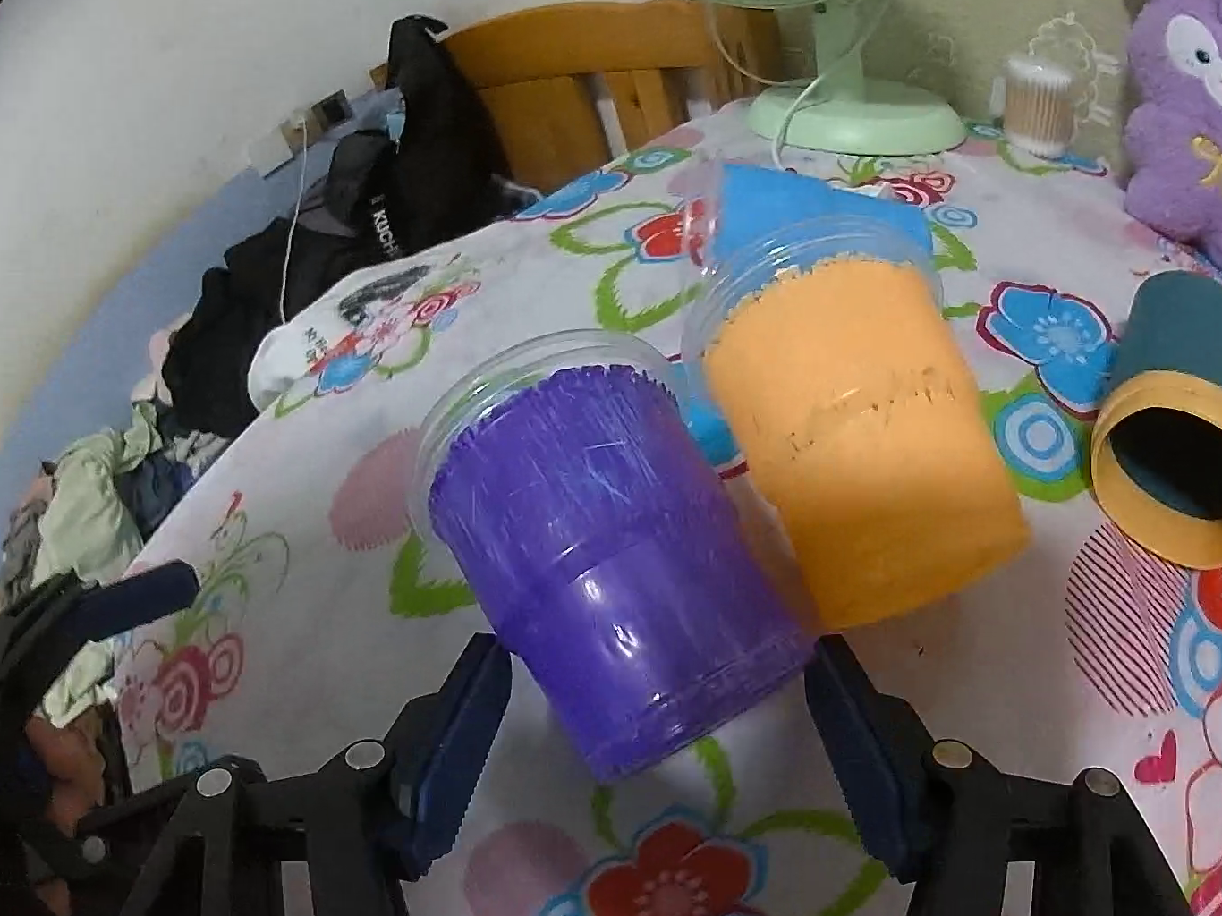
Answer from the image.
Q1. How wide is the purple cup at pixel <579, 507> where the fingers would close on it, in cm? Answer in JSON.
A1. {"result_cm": 5.3}

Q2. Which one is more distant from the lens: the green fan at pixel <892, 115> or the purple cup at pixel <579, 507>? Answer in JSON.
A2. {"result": "green fan"}

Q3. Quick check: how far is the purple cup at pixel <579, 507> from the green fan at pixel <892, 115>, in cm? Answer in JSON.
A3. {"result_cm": 37.6}

